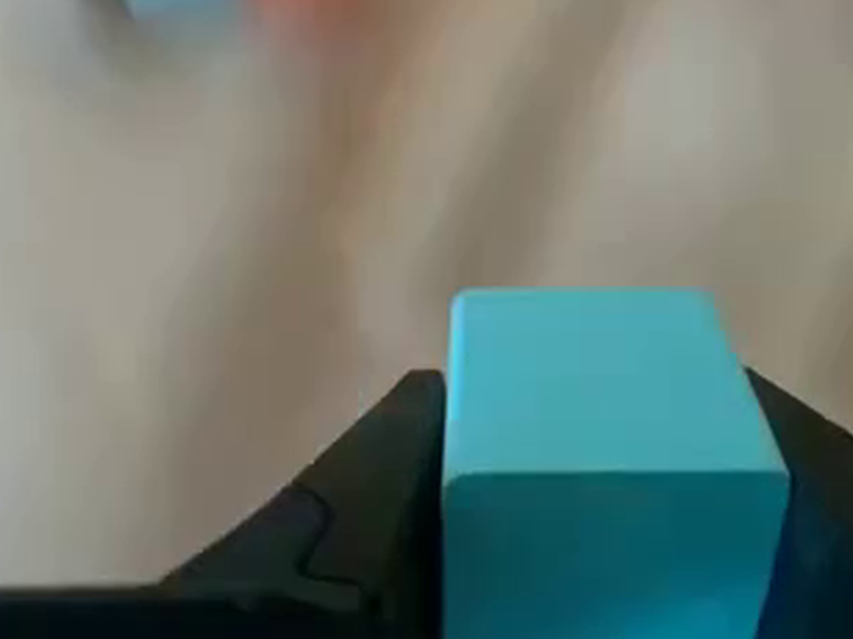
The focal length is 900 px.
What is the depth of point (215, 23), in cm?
25.9
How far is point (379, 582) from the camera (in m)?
0.063
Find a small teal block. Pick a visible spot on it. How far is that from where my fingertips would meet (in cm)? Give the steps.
Where the fingertips would meet: at (581, 418), depth ≈ 11.0 cm
Small teal block: at (612, 459), depth ≈ 7.7 cm
Ahead = object depth - fingertip depth = 7.7 - 11.0 = -3.3 cm
Right of the fingertips ≈ 0.0 cm
Down from the fingertips ≈ -0.2 cm
Straight-line distance = √(ahead² + right² + down²) = √((-3.3)² + 0.0² + (-0.2)²) = 3.3 cm
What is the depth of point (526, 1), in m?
0.258
